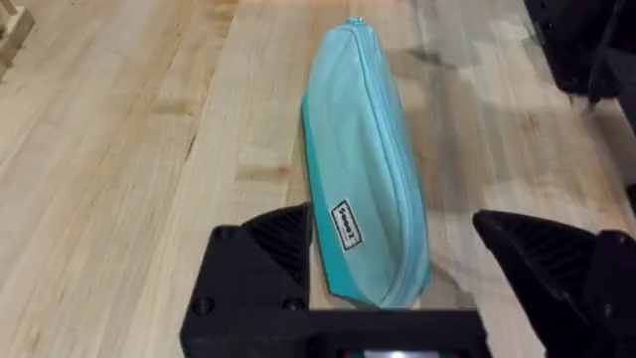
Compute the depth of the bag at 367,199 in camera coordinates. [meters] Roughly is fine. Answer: 0.23
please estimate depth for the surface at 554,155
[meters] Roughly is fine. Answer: 0.36
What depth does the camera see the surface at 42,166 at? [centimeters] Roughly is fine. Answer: 30
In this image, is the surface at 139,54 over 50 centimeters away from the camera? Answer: No
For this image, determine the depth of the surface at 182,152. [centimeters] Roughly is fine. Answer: 32
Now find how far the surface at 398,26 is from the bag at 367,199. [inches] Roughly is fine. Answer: 11
